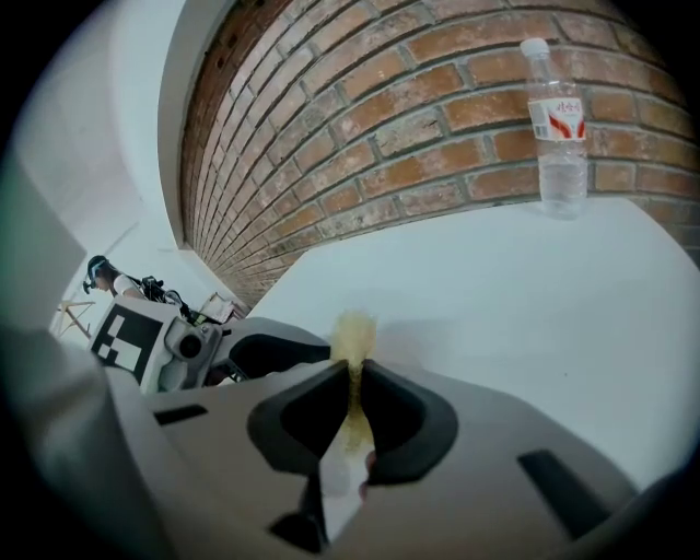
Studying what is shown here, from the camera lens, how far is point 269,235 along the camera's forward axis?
582 mm

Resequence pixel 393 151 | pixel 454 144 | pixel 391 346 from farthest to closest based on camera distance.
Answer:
pixel 393 151, pixel 454 144, pixel 391 346

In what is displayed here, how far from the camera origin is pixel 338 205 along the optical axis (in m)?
0.37

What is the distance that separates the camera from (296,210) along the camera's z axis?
0.43m

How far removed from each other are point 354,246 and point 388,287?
180 millimetres

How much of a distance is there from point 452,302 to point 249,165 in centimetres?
58.8

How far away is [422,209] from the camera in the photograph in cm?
29.3

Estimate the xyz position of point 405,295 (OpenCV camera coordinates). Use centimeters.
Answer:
(5.8, 1.9, 18.8)

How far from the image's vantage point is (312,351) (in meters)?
0.14

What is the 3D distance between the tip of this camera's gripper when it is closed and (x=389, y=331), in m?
0.07

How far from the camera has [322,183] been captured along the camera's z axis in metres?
0.34

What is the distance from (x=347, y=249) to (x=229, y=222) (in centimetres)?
69.4

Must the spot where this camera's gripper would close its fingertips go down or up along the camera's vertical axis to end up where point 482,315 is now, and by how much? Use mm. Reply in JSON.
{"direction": "up", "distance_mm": 21}

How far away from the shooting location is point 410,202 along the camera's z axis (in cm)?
29.4

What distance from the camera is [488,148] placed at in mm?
169

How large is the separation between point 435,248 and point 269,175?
17.92 inches

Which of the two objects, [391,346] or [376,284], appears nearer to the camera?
[391,346]

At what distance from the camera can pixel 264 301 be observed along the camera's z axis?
398mm

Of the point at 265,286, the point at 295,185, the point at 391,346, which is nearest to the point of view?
the point at 391,346

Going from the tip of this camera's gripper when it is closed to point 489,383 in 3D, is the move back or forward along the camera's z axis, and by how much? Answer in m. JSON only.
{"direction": "back", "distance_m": 0.023}

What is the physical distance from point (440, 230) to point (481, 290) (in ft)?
0.48

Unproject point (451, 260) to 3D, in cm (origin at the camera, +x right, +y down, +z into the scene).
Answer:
(12.0, -2.4, 19.1)

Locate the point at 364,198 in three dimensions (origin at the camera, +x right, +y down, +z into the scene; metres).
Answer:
(0.019, -0.172, 0.329)

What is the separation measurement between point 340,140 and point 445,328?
34.9 centimetres

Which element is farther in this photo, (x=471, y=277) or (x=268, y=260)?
(x=268, y=260)

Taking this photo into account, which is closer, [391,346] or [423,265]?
[391,346]

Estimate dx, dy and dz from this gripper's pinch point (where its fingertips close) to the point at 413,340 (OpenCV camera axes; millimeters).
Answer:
(60, 3, 34)
